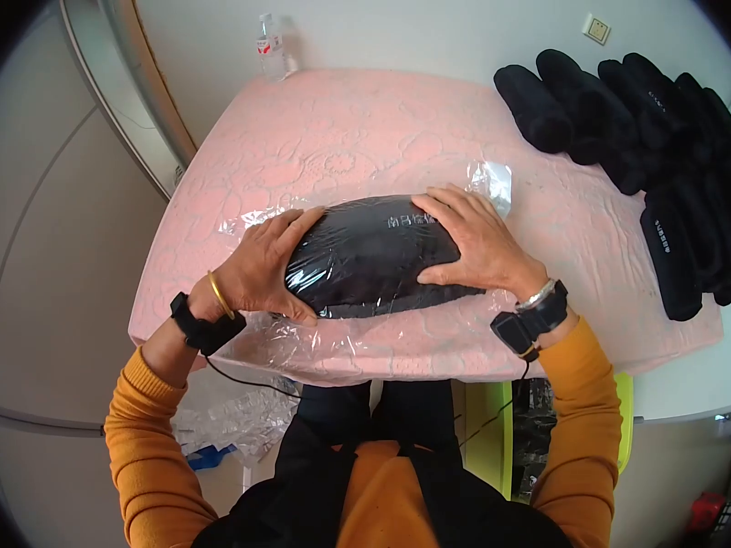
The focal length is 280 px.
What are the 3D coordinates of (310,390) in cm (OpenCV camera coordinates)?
(-11.2, 23.6, 52.9)

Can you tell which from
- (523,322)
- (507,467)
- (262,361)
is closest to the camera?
(523,322)

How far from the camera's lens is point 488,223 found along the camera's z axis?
303mm

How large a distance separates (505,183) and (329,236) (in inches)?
11.74

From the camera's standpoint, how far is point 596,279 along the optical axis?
39.9 cm

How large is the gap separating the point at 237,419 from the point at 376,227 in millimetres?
904

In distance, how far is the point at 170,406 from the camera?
23.6 centimetres

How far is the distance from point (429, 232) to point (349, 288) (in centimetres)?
11.0

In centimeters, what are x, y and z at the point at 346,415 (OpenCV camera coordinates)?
(-3.6, 26.0, 46.8)

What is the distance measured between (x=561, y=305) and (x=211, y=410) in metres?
1.063

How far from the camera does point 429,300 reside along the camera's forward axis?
32.6 cm

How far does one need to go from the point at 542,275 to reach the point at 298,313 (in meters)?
0.281

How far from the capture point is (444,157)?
0.501m

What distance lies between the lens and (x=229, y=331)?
11.84 inches

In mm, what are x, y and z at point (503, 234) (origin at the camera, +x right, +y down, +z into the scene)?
(161, -47, 297)

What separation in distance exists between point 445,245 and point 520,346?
15.1 cm

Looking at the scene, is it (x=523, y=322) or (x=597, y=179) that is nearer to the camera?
(x=523, y=322)

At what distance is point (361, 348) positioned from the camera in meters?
0.352

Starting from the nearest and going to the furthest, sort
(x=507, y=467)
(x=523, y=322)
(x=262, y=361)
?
(x=523, y=322), (x=262, y=361), (x=507, y=467)

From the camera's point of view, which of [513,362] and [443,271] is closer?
[443,271]

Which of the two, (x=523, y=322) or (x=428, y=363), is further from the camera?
(x=428, y=363)

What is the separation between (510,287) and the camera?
280mm

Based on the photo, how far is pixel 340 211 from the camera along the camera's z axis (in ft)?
1.069
